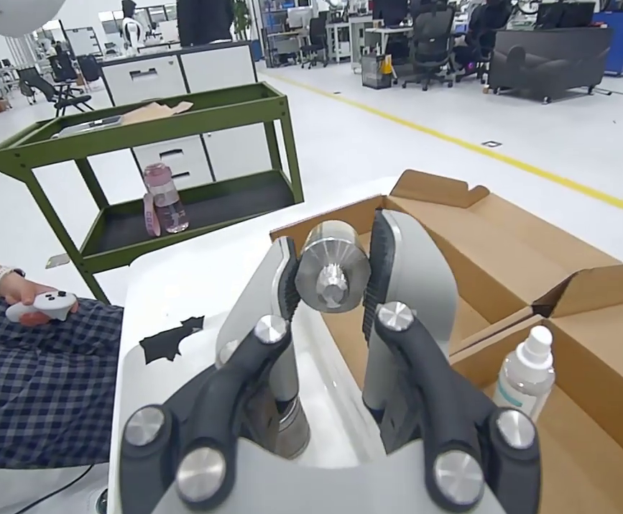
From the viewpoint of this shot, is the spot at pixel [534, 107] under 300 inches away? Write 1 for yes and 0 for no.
1
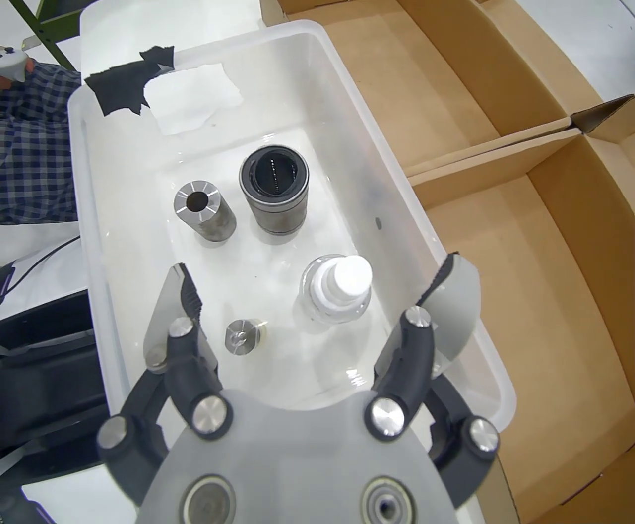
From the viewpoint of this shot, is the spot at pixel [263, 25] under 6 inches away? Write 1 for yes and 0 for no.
0
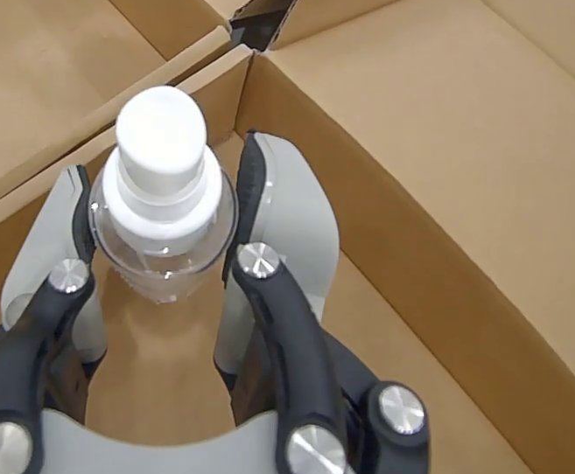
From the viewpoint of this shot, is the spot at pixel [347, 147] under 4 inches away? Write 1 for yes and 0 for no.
0
